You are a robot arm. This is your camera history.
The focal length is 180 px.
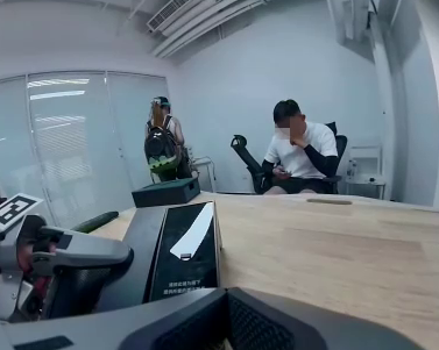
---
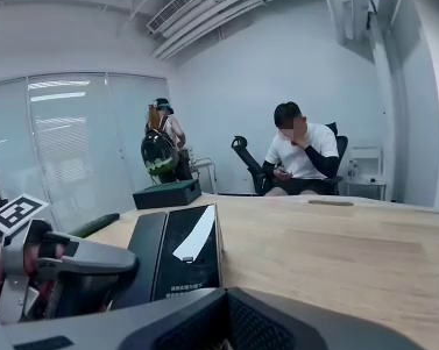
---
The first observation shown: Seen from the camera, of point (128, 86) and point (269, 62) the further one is point (128, 86).
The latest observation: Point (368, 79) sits 151cm from the camera.
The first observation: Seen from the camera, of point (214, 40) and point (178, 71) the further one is point (178, 71).
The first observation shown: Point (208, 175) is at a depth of 283cm.
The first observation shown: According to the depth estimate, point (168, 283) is 14cm from the camera.
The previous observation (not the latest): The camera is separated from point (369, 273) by 15cm.
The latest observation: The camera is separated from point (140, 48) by 269cm.
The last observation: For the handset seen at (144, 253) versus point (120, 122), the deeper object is point (120, 122).
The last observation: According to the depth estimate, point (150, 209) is 63cm from the camera.
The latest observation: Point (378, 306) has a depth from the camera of 11cm.
